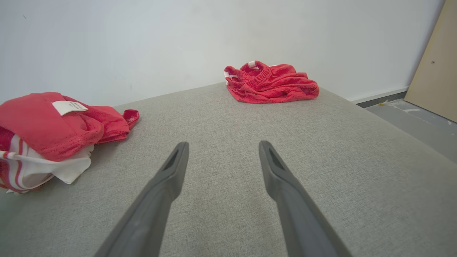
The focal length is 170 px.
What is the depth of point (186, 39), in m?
0.540
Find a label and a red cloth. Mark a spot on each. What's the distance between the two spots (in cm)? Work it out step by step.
Label: pixel (65, 106), depth ≈ 21.2 cm
Red cloth: pixel (261, 84), depth ≈ 33.3 cm
Difference in the image plane ≈ 27.7 cm
Depth difference = 33.3 - 21.2 = 12.1 cm
Straight-line distance = √(difference in the image plane² + depth difference²) = √(27.7² + 12.1²) = 30.2 cm
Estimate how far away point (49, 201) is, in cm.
19.7
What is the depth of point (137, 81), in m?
0.569
